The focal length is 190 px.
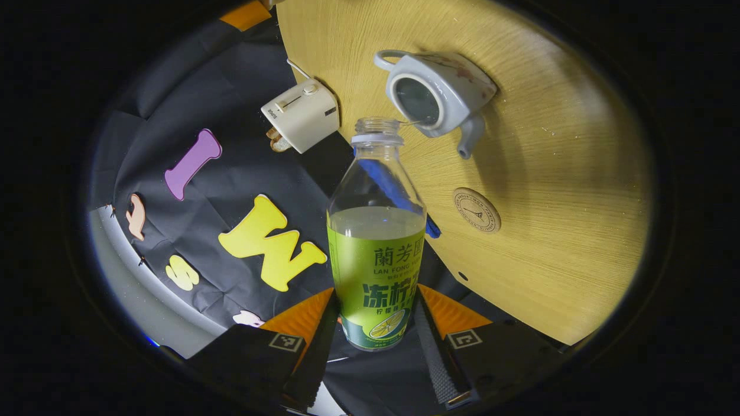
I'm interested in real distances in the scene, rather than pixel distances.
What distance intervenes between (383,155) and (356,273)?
7.7cm

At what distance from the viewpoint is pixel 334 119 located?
0.413m

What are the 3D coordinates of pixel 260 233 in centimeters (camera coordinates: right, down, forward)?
(-36.8, 9.3, 55.3)

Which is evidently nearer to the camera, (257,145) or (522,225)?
(522,225)

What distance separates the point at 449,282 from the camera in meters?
0.755

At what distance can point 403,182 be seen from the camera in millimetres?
103

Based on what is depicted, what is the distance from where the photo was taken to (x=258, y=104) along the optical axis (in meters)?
0.463

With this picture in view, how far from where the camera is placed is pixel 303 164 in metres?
0.537

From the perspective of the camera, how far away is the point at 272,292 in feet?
2.043

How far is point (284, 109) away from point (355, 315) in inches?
15.58

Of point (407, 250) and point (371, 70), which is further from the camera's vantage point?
point (371, 70)

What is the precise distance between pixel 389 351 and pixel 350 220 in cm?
105.7

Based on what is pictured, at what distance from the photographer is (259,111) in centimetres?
47.9

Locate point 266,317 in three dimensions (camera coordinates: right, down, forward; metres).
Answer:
(-0.477, 0.562, 0.633)

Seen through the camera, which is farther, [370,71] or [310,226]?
[310,226]

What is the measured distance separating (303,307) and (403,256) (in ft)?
0.255

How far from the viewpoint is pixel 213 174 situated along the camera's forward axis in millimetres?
474

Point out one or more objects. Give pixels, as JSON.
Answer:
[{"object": "water bottle", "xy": [377, 243]}, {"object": "white teapot", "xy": [437, 101]}, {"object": "round coaster", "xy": [477, 210]}]
